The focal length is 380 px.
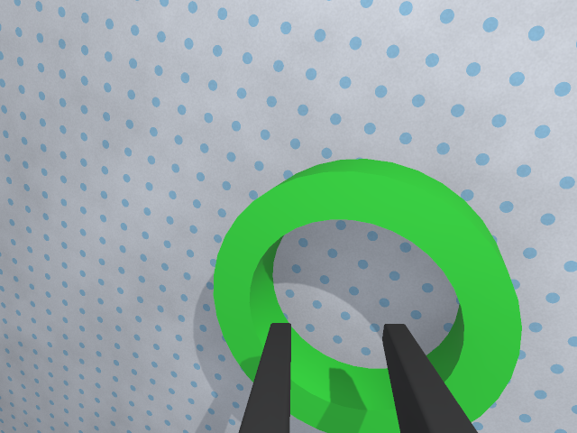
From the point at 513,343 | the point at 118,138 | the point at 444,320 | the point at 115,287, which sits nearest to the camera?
the point at 513,343

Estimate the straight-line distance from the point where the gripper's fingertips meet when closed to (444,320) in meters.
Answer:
0.050

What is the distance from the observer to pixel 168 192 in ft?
0.575

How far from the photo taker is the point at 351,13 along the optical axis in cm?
12.7

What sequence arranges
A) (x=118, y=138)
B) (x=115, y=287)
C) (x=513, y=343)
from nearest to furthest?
(x=513, y=343) → (x=118, y=138) → (x=115, y=287)

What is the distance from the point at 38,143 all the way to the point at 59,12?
6.5cm

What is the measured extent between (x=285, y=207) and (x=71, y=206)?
131mm

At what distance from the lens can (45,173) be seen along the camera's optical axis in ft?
0.650

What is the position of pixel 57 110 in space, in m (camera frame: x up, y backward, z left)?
(0.051, -0.183, 0.111)

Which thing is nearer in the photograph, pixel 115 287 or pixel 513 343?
pixel 513 343

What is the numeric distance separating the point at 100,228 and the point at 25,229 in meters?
0.056

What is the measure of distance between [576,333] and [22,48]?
25.9 centimetres

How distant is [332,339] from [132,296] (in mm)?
109

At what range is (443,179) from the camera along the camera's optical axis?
0.133m

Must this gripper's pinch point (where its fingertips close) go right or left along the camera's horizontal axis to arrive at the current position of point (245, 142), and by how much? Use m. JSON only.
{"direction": "left", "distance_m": 0.033}

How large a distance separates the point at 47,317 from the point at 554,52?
28.0 centimetres

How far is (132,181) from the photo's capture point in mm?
180

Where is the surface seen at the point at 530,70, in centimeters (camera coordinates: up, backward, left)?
(4.4, -11.5, -7.3)

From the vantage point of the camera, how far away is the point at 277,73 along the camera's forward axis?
0.465 ft

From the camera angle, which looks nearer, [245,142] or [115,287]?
[245,142]

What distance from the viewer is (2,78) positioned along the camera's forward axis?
7.43 inches

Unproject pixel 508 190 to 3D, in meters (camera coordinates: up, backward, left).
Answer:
(0.009, -0.127, -0.073)

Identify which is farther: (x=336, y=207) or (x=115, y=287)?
(x=115, y=287)

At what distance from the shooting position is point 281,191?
12.9 centimetres

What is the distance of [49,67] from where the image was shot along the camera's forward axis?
0.580 feet

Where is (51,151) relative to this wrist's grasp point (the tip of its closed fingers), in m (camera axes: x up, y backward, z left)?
(0.071, -0.066, 0.135)
